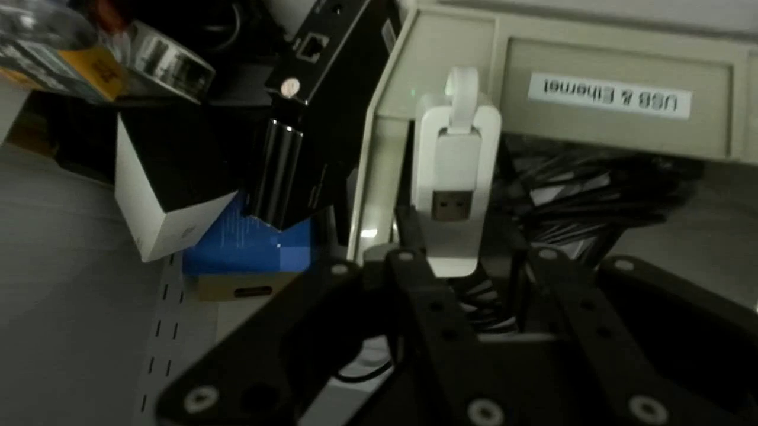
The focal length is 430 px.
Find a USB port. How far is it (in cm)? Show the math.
Position in the image: (451, 202)
Edge pixels: (432, 206), (471, 206)
Size in pixels = 471 − 432 = 39 px
Actual size ≈ 1.4 cm
Depth = focal length × actual size / size in pixels = 430 × 1.4 / 39 = 15.4 cm
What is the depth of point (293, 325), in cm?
9.5
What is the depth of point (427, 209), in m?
0.16
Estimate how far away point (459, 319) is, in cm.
9.2
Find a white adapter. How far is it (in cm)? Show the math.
Position in the image: (456, 139)
Edge pixels: (412, 169), (492, 174)
Size in pixels = √((492 − 412)² + (174 − 169)²) = 80 px
Actual size ≈ 2.8 cm
Depth = focal length × actual size / size in pixels = 430 × 2.8 / 80 = 15.1 cm
